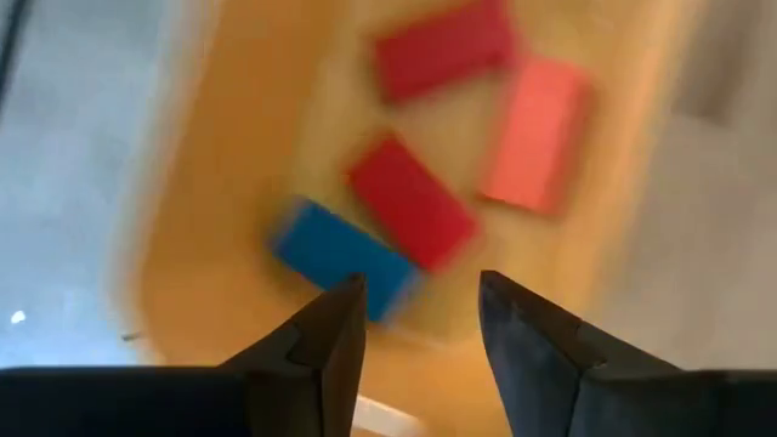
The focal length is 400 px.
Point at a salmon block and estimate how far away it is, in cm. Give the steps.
Position in the image: (538, 134)
Opposite edges: (518, 208), (558, 62)
Apparent span = sqrt((558 - 518)**2 + (208 - 62)**2) = 151 px
True span ~ 6.0 cm
Distance from the camera = focal length * true span / apparent span = 400 * 6.0 / 151 = 15.9 cm
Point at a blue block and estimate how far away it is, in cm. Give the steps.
Position in the image: (346, 257)
Opposite edges: (283, 223), (401, 295)
Apparent span = sqrt((401 - 283)**2 + (295 - 223)**2) = 138 px
True span ~ 5.9 cm
Distance from the camera = focal length * true span / apparent span = 400 * 5.9 / 138 = 17.1 cm
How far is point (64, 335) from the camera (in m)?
0.201
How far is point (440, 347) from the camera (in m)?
0.166
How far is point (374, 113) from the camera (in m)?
0.175
